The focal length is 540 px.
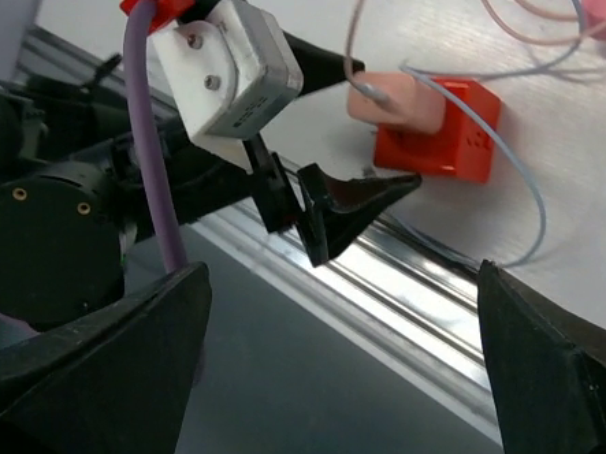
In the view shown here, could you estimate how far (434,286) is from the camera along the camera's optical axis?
0.377 metres

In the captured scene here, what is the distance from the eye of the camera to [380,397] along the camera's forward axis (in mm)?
401

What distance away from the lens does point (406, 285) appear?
0.391 m

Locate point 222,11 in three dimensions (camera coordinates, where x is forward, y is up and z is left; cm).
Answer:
(20.5, 8.2, 3.0)

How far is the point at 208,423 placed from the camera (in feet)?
1.681

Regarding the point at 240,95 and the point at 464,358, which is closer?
the point at 240,95

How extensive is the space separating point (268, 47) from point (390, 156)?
14.9 cm

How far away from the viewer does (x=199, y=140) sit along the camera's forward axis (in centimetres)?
21.9

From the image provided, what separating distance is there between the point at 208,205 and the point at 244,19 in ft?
0.370

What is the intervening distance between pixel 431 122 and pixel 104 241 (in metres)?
0.182

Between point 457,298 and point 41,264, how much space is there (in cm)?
25.9

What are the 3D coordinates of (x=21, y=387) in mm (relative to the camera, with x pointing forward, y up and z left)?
(75, -21, 37)

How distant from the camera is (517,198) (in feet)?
1.122

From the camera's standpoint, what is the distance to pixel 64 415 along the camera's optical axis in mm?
84

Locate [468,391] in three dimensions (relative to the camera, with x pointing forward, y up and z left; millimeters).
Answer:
(359, -112, -113)

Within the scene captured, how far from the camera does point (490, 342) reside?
0.129 meters

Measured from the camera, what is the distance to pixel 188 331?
13.6 centimetres

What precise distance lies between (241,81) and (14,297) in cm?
11.9

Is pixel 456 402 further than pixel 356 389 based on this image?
No

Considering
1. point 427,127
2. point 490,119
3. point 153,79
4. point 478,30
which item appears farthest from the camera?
point 153,79

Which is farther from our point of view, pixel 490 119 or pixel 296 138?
pixel 296 138

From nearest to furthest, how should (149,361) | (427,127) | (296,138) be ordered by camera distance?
(149,361)
(427,127)
(296,138)

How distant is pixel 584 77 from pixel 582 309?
5.73 inches
